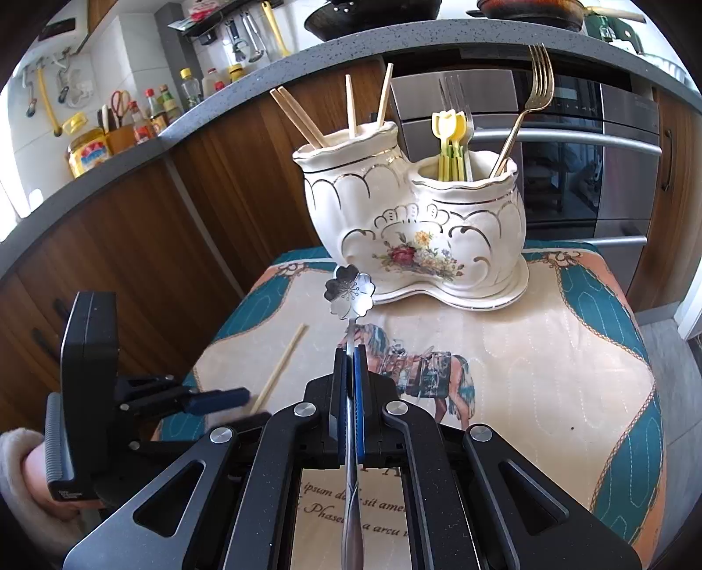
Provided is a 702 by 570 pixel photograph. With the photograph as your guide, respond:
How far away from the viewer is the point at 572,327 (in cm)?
16.3

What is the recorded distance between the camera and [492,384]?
16.1 cm

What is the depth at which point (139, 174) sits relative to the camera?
380 mm

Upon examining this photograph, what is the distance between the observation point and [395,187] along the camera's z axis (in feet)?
0.571

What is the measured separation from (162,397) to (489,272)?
0.257m

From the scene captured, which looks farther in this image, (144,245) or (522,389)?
(144,245)

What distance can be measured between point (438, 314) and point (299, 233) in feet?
1.252

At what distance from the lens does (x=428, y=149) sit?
14.97 inches

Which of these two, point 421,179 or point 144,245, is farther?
point 144,245

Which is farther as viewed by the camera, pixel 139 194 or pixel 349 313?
pixel 139 194

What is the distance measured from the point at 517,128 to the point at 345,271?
15.9cm

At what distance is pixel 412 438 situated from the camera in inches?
2.56

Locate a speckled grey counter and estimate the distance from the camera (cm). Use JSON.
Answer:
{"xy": [275, 72], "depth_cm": 30.2}

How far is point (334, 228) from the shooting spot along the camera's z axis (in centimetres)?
19.5

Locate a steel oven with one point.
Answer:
(584, 154)

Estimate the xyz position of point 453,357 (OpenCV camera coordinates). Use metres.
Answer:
(0.077, 0.051, 0.189)

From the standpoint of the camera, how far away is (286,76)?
0.307 meters

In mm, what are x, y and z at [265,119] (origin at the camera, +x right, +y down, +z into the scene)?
(-148, -293, 383)

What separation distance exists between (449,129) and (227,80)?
0.962 m
